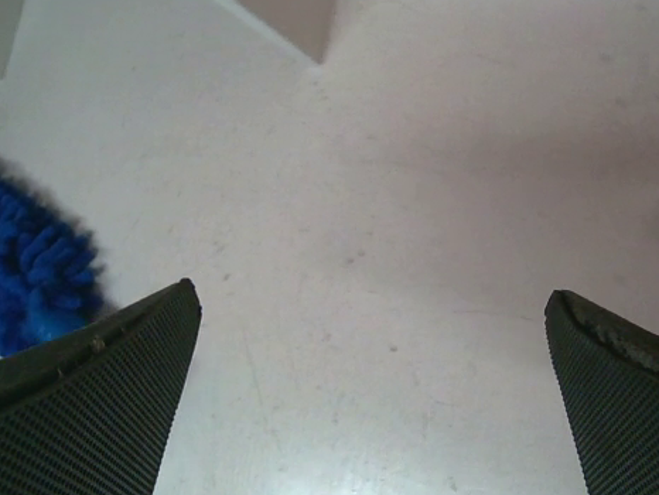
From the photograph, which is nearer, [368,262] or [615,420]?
[615,420]

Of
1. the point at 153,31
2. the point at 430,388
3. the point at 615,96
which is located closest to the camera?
the point at 615,96

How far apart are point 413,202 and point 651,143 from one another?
0.312ft

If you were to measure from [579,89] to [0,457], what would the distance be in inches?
8.29

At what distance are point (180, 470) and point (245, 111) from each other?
19.0 cm

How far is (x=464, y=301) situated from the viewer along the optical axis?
0.221 meters

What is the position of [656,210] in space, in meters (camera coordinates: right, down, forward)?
(0.115, -0.013, 0.186)

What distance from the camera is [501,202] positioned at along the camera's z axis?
219mm

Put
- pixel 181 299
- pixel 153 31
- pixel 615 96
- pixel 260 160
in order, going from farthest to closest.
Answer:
pixel 153 31, pixel 260 160, pixel 615 96, pixel 181 299

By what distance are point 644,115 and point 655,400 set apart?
14.1 centimetres

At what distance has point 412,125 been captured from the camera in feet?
0.810

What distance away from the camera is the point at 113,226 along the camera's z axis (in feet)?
1.165

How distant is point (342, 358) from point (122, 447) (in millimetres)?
145

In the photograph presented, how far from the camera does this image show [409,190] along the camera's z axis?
0.243m

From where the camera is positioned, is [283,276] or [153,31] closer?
[283,276]

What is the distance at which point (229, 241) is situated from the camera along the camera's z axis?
29.8 cm

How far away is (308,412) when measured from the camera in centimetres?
25.5

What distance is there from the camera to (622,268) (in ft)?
0.623

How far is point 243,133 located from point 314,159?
52mm

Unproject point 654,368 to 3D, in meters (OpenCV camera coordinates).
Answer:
(0.054, 0.020, 0.090)

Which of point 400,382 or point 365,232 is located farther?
point 365,232

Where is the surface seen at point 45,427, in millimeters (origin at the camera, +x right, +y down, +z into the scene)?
(-42, 27, 87)

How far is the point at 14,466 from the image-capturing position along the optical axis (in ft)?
0.263
